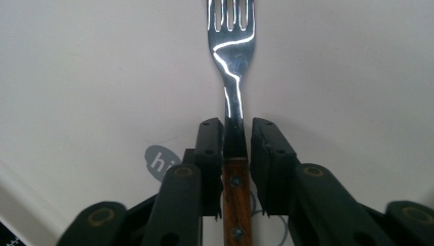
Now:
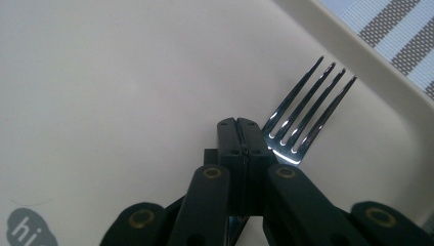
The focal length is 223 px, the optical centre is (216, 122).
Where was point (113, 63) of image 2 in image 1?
out of view
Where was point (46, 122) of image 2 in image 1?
[155, 66]
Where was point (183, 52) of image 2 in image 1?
out of view
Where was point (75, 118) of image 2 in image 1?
[181, 59]
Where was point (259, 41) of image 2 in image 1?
out of view
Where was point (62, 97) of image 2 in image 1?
[165, 40]
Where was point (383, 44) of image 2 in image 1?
out of view
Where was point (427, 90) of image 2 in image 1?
out of view
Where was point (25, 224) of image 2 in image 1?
[160, 158]
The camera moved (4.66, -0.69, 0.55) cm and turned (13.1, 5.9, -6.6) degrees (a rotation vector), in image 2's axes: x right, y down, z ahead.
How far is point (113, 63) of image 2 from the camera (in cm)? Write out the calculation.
Same point in image 1: out of view, so can't triangulate
Estimated depth ≈ 12.3 cm
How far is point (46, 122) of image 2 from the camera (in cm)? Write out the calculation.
Same point in image 1: (155, 66)
Lens distortion: small
Corrected for the turn = (155, 66) rotated by (-13.1, -5.9, 6.6) degrees = (136, 109)
Disparity in x = 136 - 46 = 90 px
Pixels from centre = 136 - 216 = -80 px
Depth = (focal length · move right - pixels from centre · move ahead) / disparity = (223 · 4.66 - (-80) · 0.55) / 90 = (1039.18 - (-44)) / 90 = 1083.18 / 90 = 12.0 cm
